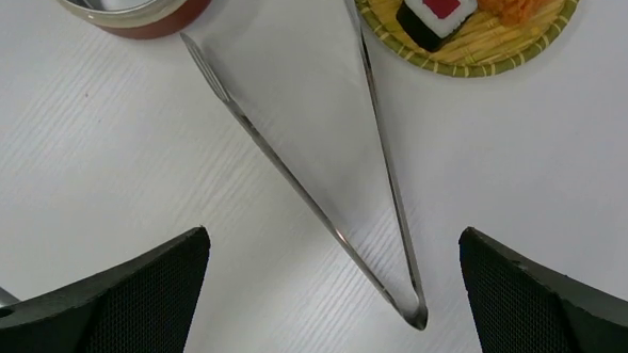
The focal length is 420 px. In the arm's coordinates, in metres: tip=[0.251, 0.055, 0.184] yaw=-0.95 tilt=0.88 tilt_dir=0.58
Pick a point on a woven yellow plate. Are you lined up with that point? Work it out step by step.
Woven yellow plate: at (486, 48)
Going straight down, the gripper lands at: (320, 206)
Gap right in the image ≈ 0.121 m
Gap up in the image ≈ 0.119 m
Image right, in the arm's axes = (cos(yaw), sin(yaw)) = (cos(-0.95), sin(-0.95)) = (0.582, -0.813)
Image up, in the arm's axes = (-sin(yaw), cos(yaw)) = (0.813, 0.582)
Move = gap right * image right + gap up * image up = 0.121 * (0.582, -0.813) + 0.119 * (0.813, 0.582) = (0.167, -0.029) m
New position = tip + move = (0.251, 0.055) + (0.167, -0.029) = (0.418, 0.026) m
Distance to move = sqrt(0.167^2 + (-0.029)^2) = 0.169 m
Lined up (within 0.02 m)? 0.169 >= 0.02, so no
